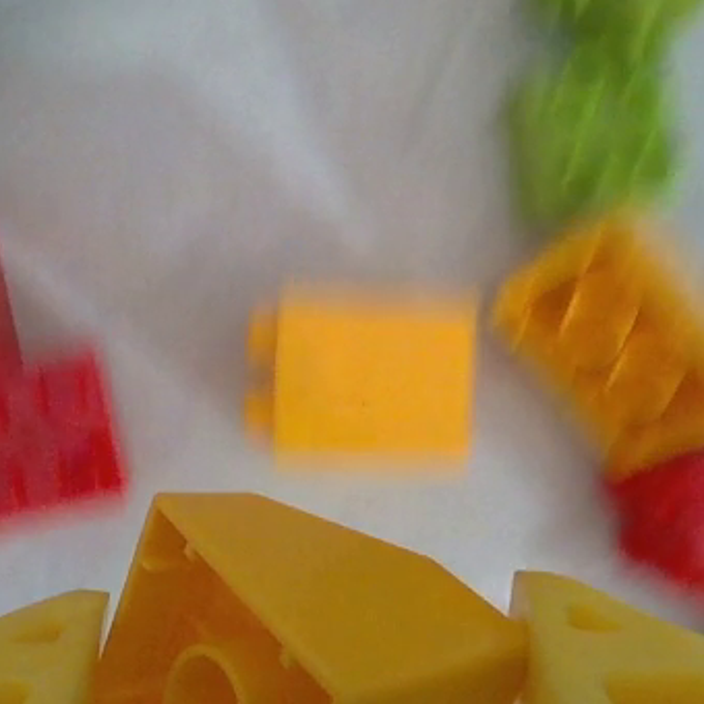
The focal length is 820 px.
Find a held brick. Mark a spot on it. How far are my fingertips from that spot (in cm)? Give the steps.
Where the fingertips would meet: pixel (305, 633), depth ≈ 9.3 cm
Held brick: pixel (332, 626), depth ≈ 7.4 cm
Forward = object depth - fingertip depth = 7.4 - 9.3 = -1.9 cm
Right of the fingertips ≈ 0.2 cm
Down from the fingertips ≈ -0.8 cm
Distance = √(forward² + right² + down²) = √((-1.9)² + 0.2² + (-0.8)²) = 2.1 cm
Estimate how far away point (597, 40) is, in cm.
17.6
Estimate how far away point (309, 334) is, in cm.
15.4
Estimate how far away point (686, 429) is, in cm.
16.7
